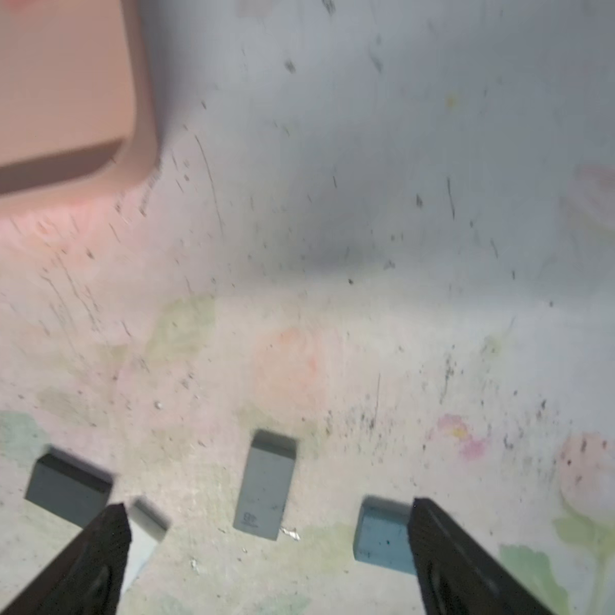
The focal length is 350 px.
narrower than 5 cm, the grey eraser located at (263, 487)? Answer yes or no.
Yes
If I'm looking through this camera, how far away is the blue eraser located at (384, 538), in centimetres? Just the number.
18.1
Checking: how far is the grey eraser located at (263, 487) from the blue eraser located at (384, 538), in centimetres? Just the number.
6.7
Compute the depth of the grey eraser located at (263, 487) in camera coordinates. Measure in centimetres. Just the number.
18.5
